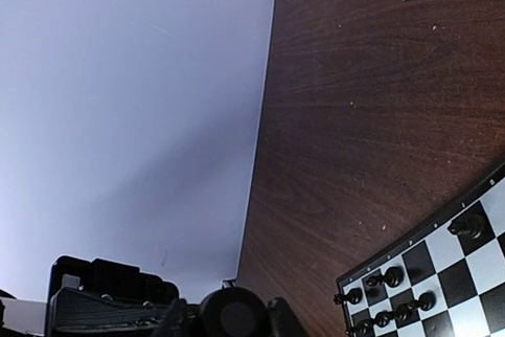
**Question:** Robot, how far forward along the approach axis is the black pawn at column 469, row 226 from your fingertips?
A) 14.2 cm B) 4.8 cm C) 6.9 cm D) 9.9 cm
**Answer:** D

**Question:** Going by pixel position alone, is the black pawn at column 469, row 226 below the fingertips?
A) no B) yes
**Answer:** A

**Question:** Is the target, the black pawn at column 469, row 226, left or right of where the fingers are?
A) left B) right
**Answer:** B

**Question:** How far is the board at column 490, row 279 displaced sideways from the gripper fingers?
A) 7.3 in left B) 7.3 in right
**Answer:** B

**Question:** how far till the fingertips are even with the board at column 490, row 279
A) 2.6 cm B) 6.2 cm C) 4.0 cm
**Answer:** B

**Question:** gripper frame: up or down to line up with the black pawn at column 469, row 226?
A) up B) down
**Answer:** B

